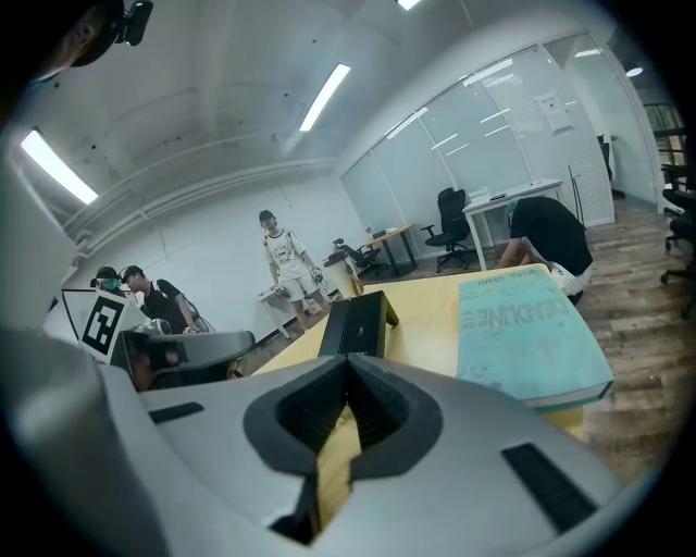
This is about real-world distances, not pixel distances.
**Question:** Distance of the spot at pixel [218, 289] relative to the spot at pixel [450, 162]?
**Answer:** approximately 14 feet

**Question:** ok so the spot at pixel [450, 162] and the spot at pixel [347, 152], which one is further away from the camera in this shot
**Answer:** the spot at pixel [347, 152]

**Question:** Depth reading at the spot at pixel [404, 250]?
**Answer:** approximately 10 feet

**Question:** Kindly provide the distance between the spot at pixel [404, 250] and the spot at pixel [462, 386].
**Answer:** approximately 11 feet

